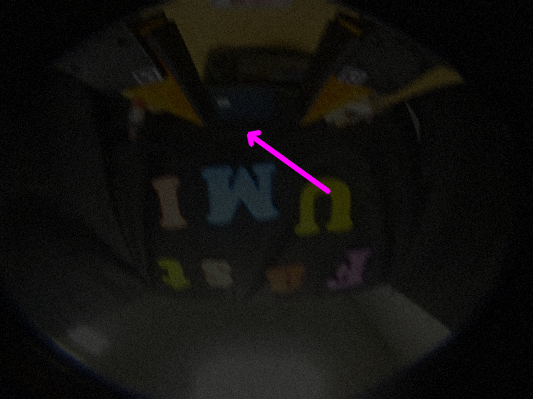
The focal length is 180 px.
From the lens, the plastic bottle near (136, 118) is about 444 mm away.
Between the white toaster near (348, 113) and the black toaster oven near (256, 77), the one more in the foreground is the black toaster oven.
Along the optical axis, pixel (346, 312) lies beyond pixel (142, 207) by 1254 mm.
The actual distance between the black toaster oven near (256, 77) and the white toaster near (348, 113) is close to 391 mm.
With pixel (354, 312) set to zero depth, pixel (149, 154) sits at -1286 mm.
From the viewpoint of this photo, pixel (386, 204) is 903 mm away.
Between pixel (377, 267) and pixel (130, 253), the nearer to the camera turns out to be pixel (130, 253).
